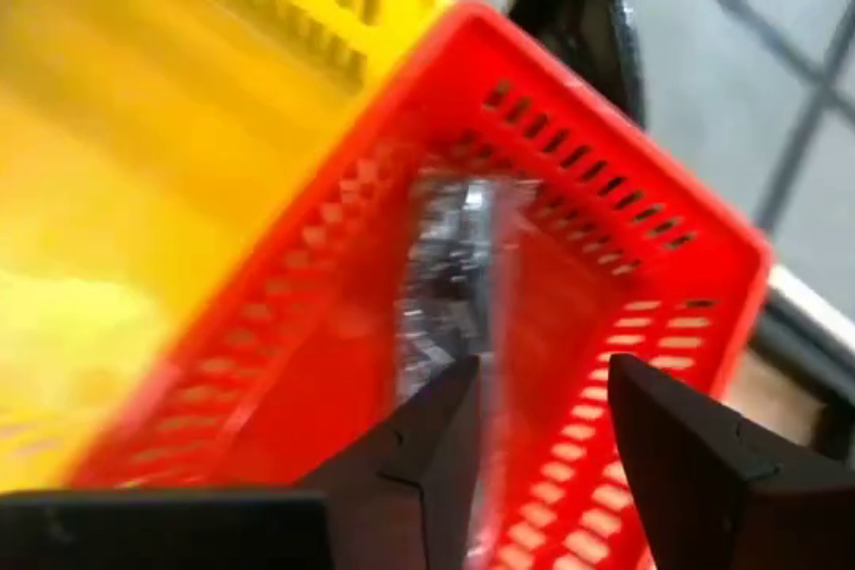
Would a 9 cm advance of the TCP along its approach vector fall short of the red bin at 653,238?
nope

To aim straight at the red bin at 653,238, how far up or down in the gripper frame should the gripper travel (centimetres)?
Just 1.3 cm up.

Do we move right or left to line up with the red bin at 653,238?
Hmm, right.

